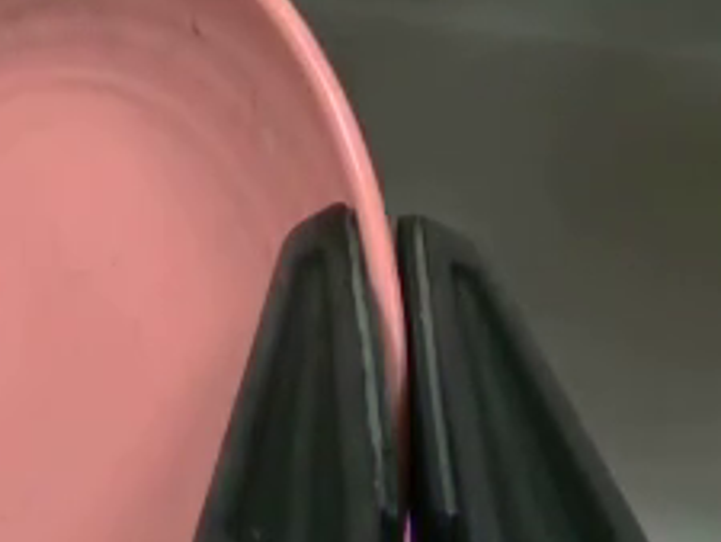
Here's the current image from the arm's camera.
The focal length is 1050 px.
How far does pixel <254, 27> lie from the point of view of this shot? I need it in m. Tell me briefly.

Approximately 0.135 m.

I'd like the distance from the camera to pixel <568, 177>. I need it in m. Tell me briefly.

That's 0.676 m.

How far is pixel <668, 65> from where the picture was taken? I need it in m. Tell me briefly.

0.767 m.

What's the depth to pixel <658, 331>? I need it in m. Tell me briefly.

Roughly 0.566 m from the viewpoint.

